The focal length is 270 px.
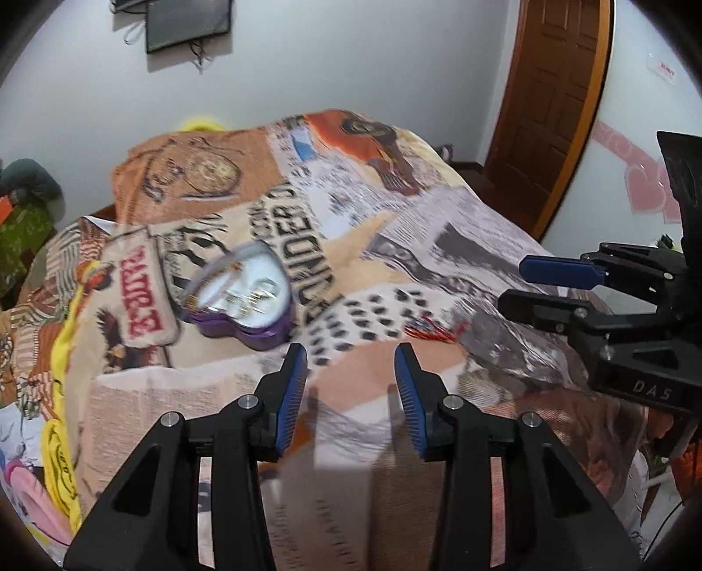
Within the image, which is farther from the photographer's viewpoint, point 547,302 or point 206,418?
point 547,302

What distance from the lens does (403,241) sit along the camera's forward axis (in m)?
0.276

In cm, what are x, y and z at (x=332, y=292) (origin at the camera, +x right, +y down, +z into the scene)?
(-1.6, 0.8, 23.1)

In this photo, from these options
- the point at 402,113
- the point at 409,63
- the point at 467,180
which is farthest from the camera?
the point at 467,180

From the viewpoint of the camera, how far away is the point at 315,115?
2.272 feet

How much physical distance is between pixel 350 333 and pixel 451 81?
1938mm

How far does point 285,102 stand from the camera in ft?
3.715

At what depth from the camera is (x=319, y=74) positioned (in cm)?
108.2

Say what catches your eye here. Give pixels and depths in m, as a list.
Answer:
- heart tin [243, 298]: 0.218 m
- bedspread [460, 228]: 0.335 m

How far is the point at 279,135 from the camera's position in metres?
0.673

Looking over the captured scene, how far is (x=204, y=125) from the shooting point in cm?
101.9

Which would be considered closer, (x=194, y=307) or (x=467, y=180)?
(x=194, y=307)

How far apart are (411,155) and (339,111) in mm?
283

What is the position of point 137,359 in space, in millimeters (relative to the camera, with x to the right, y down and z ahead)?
(-189, 68, 175)

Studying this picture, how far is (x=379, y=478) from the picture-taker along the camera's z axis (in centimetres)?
11.1

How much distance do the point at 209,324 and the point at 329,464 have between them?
0.487 ft

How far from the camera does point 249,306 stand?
0.213 m

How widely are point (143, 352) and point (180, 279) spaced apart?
8.8cm
